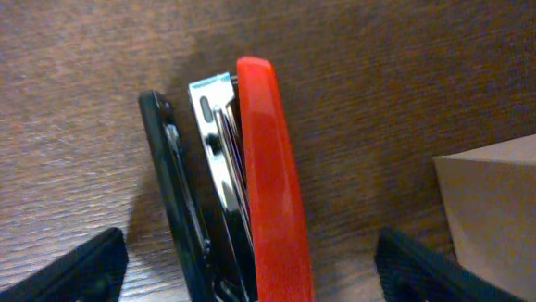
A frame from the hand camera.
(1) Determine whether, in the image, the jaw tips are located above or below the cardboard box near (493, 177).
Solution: below
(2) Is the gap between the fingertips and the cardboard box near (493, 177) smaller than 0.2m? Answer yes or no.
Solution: yes
